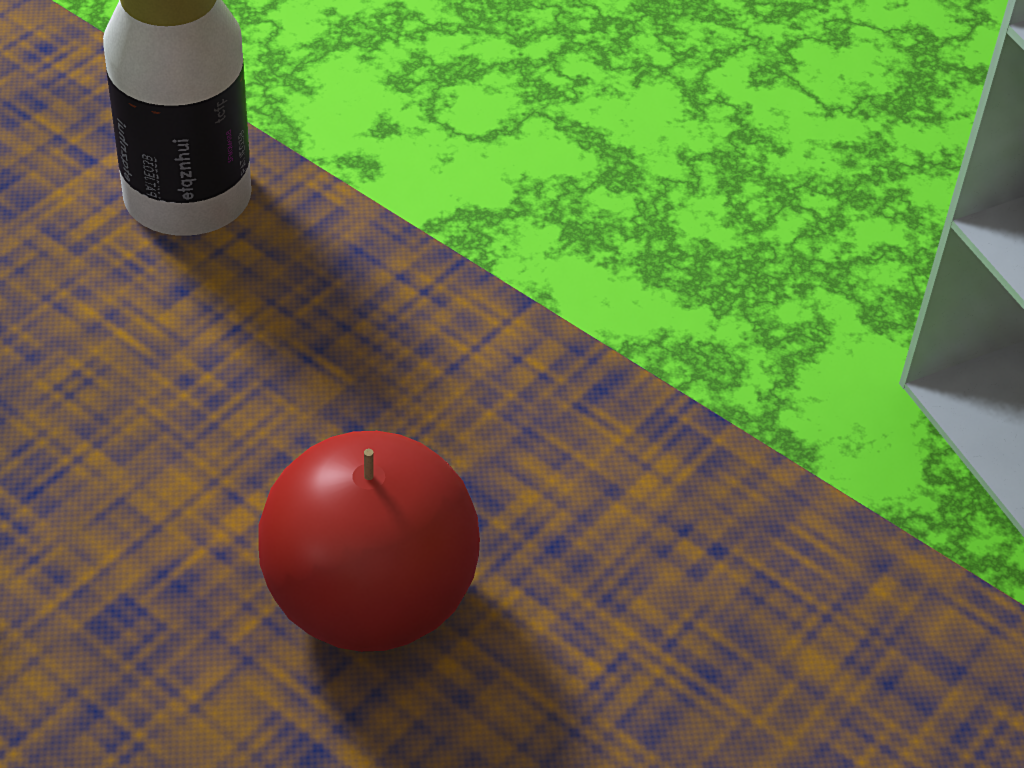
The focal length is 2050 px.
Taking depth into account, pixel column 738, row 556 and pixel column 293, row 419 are 14 cm apart.
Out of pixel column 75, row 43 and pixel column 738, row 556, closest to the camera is pixel column 738, row 556.
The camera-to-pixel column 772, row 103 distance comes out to 203 cm.
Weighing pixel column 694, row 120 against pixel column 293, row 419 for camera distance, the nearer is pixel column 293, row 419.
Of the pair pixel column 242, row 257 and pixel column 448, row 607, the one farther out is pixel column 242, row 257.
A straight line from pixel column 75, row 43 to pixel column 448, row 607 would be 30 cm long.
